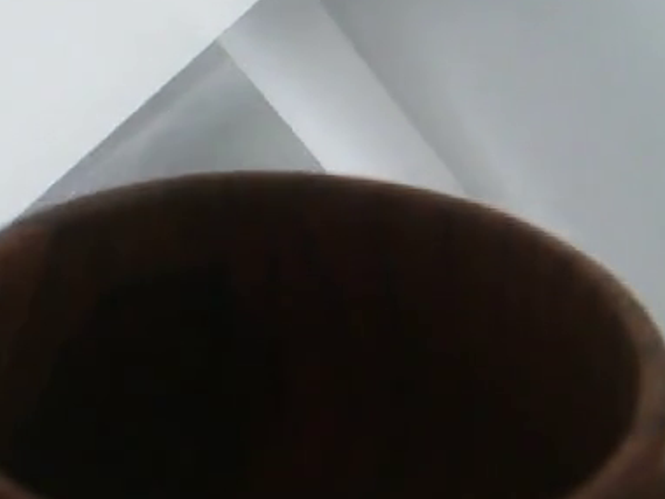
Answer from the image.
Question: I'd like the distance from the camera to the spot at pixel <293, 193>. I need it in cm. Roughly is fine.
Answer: 12 cm

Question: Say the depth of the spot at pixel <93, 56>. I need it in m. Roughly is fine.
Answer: 0.39 m

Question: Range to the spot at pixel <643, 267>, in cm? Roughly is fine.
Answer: 57 cm

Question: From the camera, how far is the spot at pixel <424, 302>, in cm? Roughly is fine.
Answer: 12 cm

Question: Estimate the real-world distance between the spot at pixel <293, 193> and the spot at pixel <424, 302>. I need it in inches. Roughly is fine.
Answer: 1 in

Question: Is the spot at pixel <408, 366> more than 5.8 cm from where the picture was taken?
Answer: Yes

